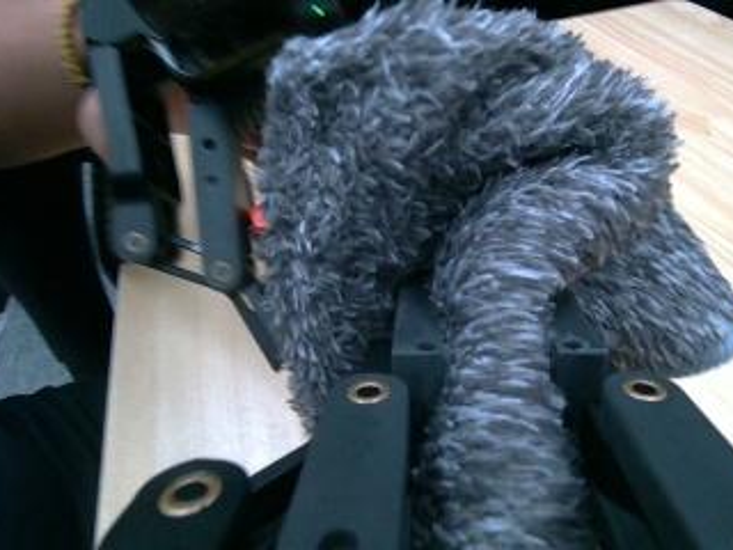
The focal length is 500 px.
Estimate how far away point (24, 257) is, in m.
0.423
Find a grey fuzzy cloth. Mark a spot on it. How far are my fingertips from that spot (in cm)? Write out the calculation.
Where the fingertips would meet: at (476, 303), depth ≈ 11.2 cm
Grey fuzzy cloth: at (468, 150), depth ≈ 8.3 cm
Forward = object depth - fingertip depth = 8.3 - 11.2 = -2.9 cm
Right of the fingertips ≈ -0.4 cm
Down from the fingertips ≈ -2.7 cm
Total distance = √(forward² + right² + down²) = √((-2.9)² + (-0.4)² + (-2.7)²) = 4.0 cm
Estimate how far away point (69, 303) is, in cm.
46.3
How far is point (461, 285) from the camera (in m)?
0.083
